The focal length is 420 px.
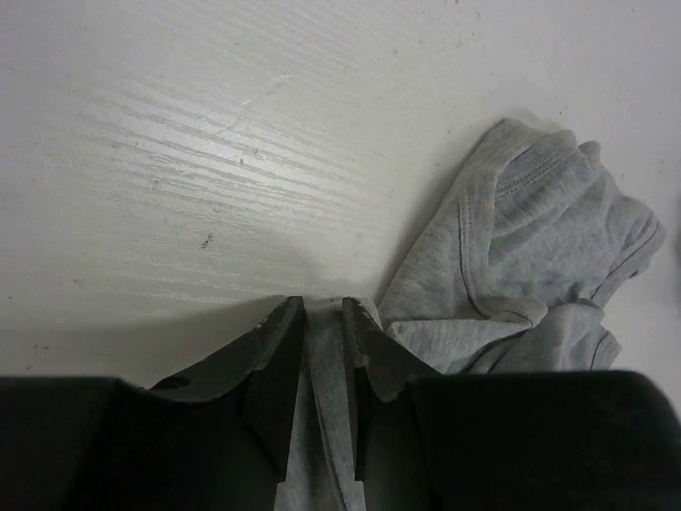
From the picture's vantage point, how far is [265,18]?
0.133 m

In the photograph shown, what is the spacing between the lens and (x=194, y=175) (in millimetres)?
126

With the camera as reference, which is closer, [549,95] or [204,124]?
[204,124]

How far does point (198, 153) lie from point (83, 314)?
0.057 meters

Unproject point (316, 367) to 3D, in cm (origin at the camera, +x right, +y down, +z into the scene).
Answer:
(-0.6, 3.9, 15.2)

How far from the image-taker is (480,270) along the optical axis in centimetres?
18.6

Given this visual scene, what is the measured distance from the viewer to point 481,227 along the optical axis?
0.180 meters

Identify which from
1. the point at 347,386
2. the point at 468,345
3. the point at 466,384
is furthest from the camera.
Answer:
the point at 468,345

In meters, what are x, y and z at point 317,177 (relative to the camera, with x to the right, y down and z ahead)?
(-0.005, -0.031, 0.152)

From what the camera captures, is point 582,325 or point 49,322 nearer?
point 49,322

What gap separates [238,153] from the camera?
0.133 meters

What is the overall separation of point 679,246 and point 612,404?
19.13 inches

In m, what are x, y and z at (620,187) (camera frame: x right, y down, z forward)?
(0.214, -0.054, 0.304)

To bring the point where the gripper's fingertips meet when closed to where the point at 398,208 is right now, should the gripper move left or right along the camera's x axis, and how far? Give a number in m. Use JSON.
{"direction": "right", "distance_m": 0.033}

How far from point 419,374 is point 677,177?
16.72 inches

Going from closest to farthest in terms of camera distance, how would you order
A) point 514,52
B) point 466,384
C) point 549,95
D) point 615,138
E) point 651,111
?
1. point 466,384
2. point 514,52
3. point 549,95
4. point 615,138
5. point 651,111

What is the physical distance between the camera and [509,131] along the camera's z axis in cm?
20.5

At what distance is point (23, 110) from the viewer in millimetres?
101

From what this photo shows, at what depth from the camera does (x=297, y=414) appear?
15.1cm

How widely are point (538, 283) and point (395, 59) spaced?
136 mm

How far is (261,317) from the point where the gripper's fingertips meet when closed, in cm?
2.1

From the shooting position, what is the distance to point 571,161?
20.3 cm

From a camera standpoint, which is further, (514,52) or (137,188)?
(514,52)

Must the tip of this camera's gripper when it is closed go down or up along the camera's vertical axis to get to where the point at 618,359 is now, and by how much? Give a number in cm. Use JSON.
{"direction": "down", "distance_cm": 6.6}

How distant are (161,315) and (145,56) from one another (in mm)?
74

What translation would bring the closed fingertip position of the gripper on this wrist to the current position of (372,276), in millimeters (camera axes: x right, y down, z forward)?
(22, -10, 24)

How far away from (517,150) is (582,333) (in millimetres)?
116
